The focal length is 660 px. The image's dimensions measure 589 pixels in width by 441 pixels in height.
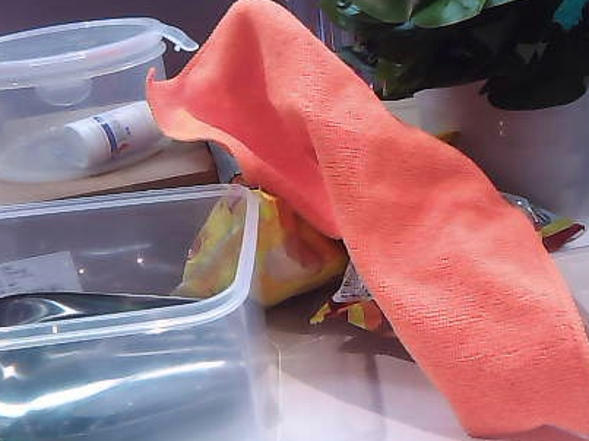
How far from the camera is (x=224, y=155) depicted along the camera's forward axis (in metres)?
0.471

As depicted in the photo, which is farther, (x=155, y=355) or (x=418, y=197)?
(x=418, y=197)

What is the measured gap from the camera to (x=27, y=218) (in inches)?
15.77

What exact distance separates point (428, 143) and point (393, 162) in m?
0.026

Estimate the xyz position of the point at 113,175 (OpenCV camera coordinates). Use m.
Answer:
(-0.124, -0.030, 0.467)

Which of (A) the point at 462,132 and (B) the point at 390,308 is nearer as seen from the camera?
(B) the point at 390,308

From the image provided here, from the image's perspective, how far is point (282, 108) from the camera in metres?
0.346

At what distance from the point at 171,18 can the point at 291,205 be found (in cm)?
38.3

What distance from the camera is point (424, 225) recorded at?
0.328m

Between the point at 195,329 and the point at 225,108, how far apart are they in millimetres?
175

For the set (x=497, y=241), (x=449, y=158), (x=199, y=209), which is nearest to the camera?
(x=497, y=241)

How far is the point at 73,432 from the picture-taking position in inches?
11.31

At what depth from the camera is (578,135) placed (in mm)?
423

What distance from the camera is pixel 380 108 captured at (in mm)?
340

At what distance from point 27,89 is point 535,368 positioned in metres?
0.344

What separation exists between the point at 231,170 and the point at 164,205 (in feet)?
0.241

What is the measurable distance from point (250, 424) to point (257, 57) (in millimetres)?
202

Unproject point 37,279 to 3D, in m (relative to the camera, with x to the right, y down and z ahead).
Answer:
(-0.164, 0.038, 0.437)

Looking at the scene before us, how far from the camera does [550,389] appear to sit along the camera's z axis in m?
0.289

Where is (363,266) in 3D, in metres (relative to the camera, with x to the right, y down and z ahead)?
(0.034, 0.023, 0.326)

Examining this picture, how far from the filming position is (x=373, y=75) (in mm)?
394

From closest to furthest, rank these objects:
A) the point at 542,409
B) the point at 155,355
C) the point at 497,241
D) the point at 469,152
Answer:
1. the point at 155,355
2. the point at 542,409
3. the point at 497,241
4. the point at 469,152
